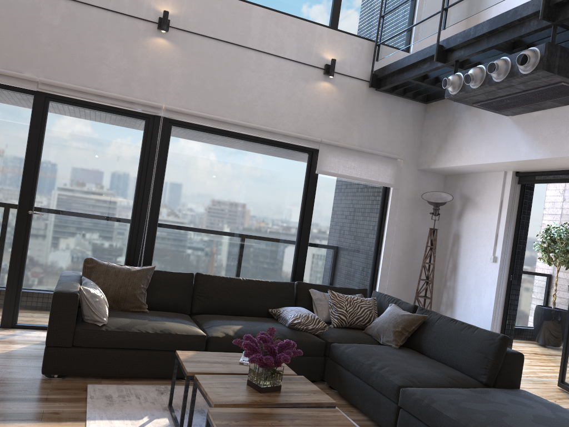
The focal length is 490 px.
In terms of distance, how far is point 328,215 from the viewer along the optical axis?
5.31m

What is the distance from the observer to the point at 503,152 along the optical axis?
4.44 meters

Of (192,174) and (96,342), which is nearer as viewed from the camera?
(96,342)

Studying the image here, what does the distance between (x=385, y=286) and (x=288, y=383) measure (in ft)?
9.93

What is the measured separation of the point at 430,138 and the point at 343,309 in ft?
7.55

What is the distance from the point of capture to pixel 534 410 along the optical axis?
278 centimetres

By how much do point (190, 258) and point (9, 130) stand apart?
1920 millimetres

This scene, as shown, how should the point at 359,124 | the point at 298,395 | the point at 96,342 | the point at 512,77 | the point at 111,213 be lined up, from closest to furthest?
the point at 298,395, the point at 96,342, the point at 512,77, the point at 111,213, the point at 359,124

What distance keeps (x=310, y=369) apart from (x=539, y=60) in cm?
275

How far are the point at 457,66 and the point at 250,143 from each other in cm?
204

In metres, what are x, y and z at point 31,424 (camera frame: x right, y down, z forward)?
(-1.32, 1.06, 2.57)

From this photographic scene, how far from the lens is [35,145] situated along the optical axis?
4.24m

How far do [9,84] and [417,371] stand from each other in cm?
390

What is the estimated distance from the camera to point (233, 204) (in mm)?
4928

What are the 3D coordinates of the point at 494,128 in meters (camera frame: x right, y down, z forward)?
(1.95, -0.86, 4.57)

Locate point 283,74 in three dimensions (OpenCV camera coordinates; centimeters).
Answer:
(-1, -148, 497)

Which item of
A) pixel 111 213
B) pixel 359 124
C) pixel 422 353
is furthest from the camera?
pixel 359 124

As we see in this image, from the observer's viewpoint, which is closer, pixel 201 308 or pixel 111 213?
pixel 201 308

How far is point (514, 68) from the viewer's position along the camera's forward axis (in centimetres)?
349

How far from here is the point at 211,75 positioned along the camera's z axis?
4.71 metres

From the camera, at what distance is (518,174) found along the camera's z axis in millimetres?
4788

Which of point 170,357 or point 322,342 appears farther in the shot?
point 322,342

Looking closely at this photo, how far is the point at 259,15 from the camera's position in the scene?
191 inches
